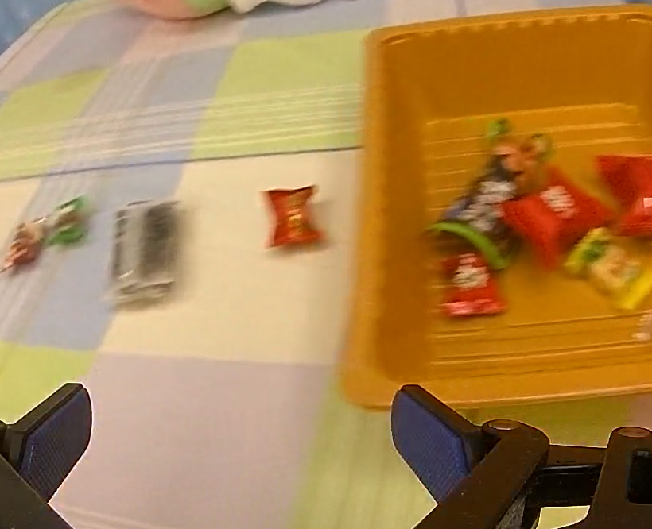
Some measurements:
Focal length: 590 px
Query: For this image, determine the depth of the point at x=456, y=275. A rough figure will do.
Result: 30 cm
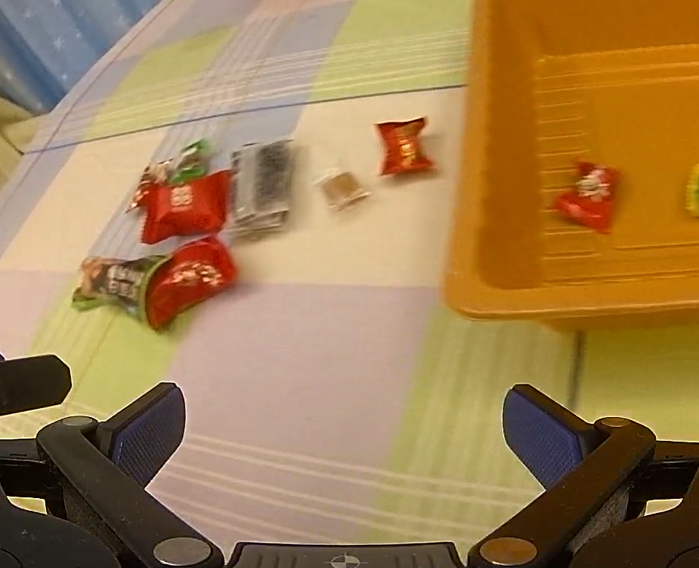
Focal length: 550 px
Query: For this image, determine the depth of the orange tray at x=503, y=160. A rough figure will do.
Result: 25 cm
